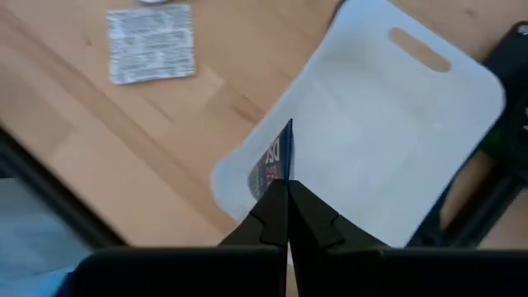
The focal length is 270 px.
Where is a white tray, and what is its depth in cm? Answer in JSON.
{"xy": [396, 124], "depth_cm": 26.9}
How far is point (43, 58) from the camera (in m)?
0.288
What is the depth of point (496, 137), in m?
0.247
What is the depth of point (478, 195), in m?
0.254
